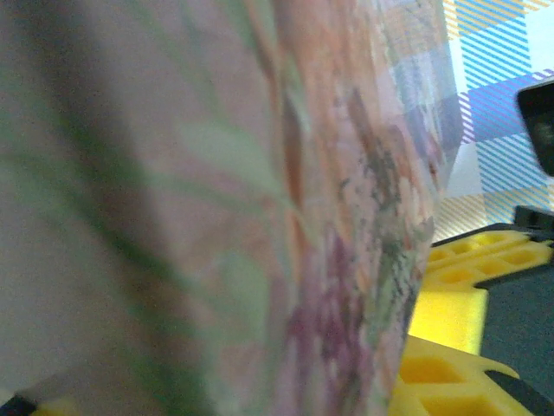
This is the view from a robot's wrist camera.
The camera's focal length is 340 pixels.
> The point at [474, 369] or the point at [473, 74]: which one is farther away from the camera?
point at [473, 74]
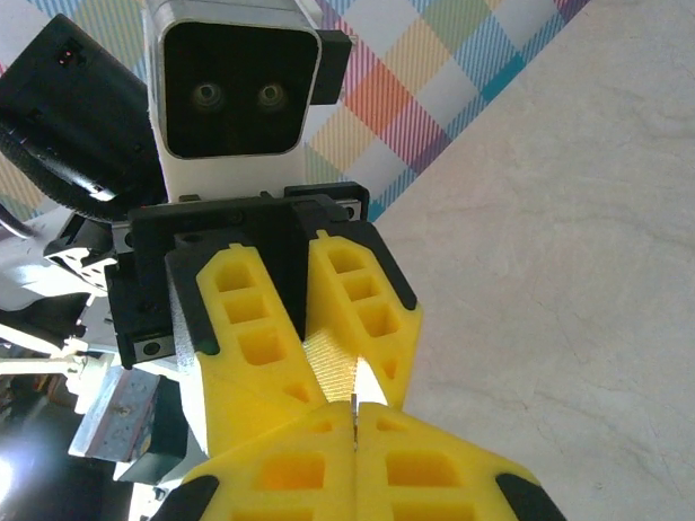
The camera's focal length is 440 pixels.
> The point at [389, 350] or the point at [590, 46]: which one is farther away from the camera?
point at [590, 46]
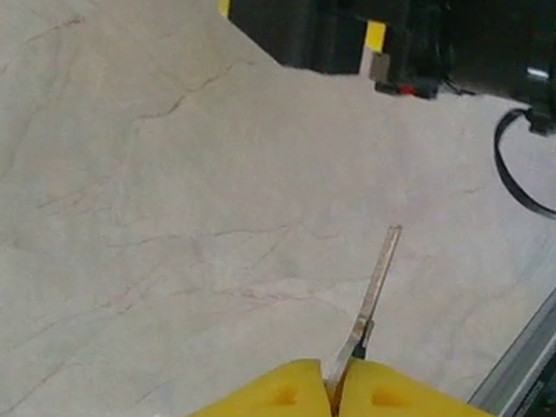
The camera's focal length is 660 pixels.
> The point at [344, 257] or the point at [141, 294]: which one is farther away from the camera?
point at [344, 257]
